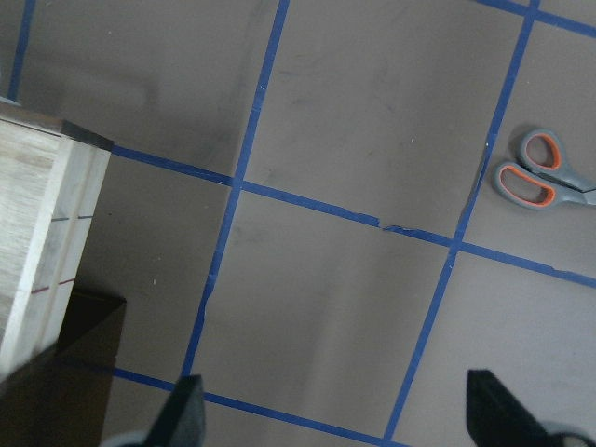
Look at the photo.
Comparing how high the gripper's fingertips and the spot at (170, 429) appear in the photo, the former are higher.
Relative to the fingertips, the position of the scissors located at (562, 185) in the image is higher.
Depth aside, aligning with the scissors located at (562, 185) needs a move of 9.9in right and 2.7in up.
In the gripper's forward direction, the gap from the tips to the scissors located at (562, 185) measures 11.4in.
